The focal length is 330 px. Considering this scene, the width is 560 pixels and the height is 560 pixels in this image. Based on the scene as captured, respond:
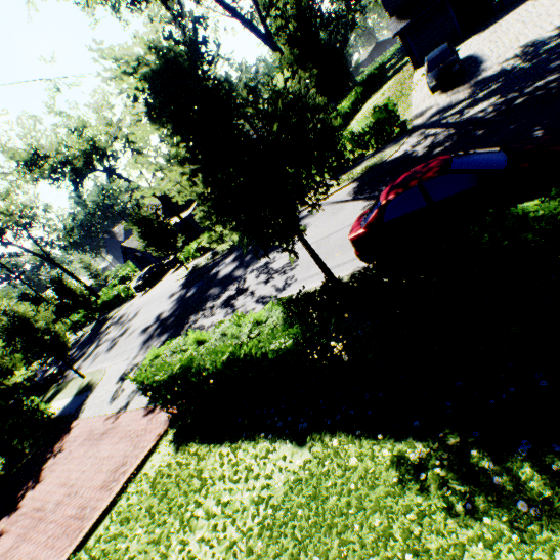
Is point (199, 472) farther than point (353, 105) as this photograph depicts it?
No

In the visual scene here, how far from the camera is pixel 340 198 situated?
633 inches

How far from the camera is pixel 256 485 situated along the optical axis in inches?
212

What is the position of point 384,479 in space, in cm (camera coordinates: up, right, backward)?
(-250, 132, -407)

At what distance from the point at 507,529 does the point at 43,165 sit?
29.4 m

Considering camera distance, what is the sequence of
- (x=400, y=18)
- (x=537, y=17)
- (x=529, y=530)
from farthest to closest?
(x=400, y=18) → (x=537, y=17) → (x=529, y=530)

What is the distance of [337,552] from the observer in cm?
375

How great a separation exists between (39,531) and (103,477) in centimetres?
178

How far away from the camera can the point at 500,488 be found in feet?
10.6

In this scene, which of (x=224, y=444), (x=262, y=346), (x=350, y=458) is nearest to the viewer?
(x=350, y=458)

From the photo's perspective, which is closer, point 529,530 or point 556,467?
point 529,530

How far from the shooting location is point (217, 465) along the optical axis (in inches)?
253

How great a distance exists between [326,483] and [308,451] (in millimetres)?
752

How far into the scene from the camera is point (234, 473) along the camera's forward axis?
5854 mm

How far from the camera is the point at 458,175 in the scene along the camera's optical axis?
6.47 metres

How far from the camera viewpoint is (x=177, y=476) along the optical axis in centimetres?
689

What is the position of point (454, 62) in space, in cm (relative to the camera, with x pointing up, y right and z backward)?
(1198, 962, -1745)

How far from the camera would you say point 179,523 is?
562 cm

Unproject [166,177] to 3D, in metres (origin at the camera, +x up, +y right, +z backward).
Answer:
(2.04, -2.24, -6.61)

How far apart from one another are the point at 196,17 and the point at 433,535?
2365cm

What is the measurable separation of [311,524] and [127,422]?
9.22 meters

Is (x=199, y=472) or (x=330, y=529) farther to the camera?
(x=199, y=472)

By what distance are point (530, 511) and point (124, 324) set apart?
2873 cm
